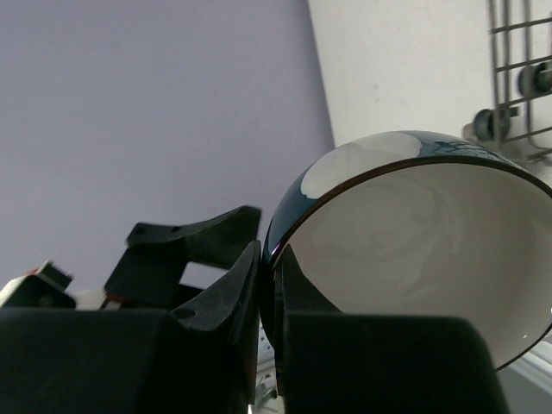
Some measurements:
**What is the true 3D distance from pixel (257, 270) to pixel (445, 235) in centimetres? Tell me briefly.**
Just about 10.3 cm.

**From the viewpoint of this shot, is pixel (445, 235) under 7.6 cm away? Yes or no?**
no

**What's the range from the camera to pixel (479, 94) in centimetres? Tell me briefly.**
40.0 cm from the camera.

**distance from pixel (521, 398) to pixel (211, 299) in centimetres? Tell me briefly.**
Roughly 57.1 cm.

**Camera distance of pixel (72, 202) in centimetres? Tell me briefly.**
About 74.5 cm.

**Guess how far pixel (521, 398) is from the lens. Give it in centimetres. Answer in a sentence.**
I'd say 46.4 cm.

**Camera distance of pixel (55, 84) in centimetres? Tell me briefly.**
69.9 cm.

